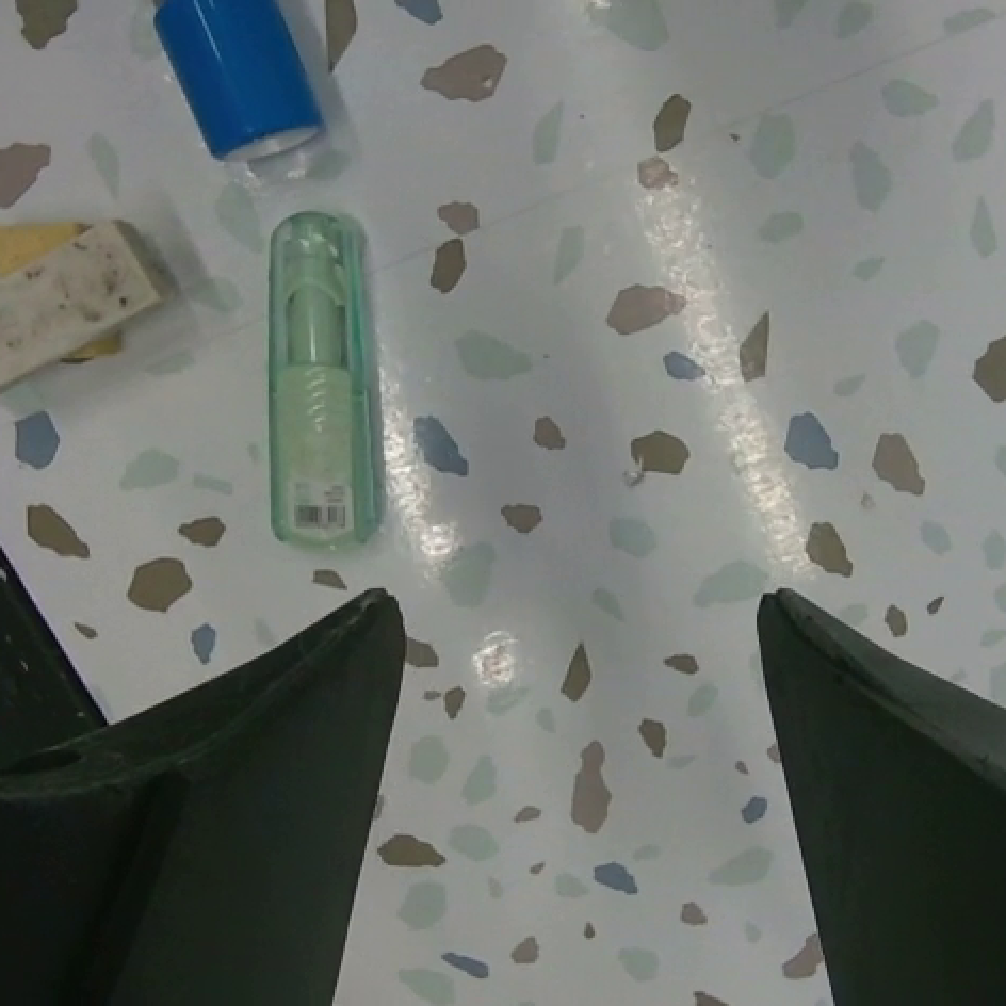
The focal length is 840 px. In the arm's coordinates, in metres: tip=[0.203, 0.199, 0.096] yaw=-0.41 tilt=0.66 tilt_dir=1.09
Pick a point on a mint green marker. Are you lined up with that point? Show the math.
Mint green marker: pixel (320, 335)
Spot straight below the gripper: (563, 504)
Gap right in the picture ≈ -0.061 m
Gap up in the picture ≈ 0.047 m
Picture right, in the arm's axes = (cos(yaw), sin(yaw)) = (cos(-0.41), sin(-0.41)) = (0.917, -0.399)
Picture up, in the arm's axes = (-sin(yaw), cos(yaw)) = (0.399, 0.917)
Move = gap right × picture right + gap up × picture up = -0.061 × (0.917, -0.399) + 0.047 × (0.399, 0.917) = (-0.037, 0.067) m
Target = tip + move = (0.203, 0.199) + (-0.037, 0.067) = (0.166, 0.266) m
Length of the move = √((-0.037)² + 0.067²) = 0.077 m
Lined up (within 0.02 m)? 0.077 ≥ 0.02, so no
